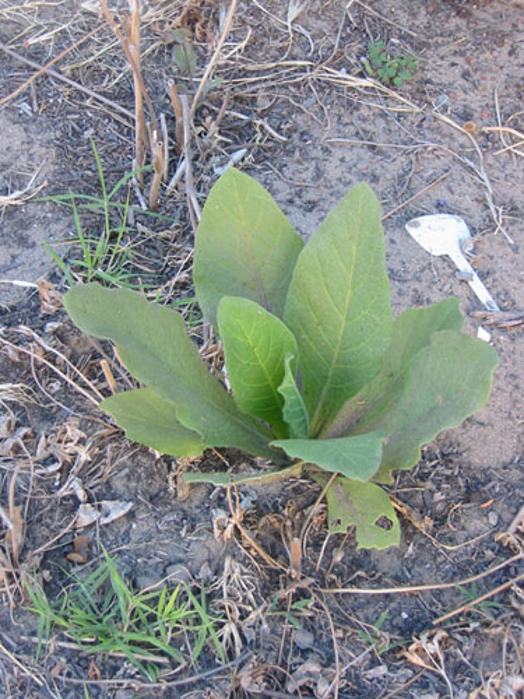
### Need depth of the broad oval leaf seen at [340, 305] from the camera.
82.4 centimeters, roughly.

### How far does the camera sit from the surface at [30, 204]?
About 106.5 centimeters.

### I'd like the distance from the camera to the surface at [450, 576].
The camera is 85.6 centimeters from the surface at [450, 576].

### Which is farther from the spot the photo was taken from, the surface at [411, 259] or the surface at [20, 487]?
That's the surface at [411, 259].

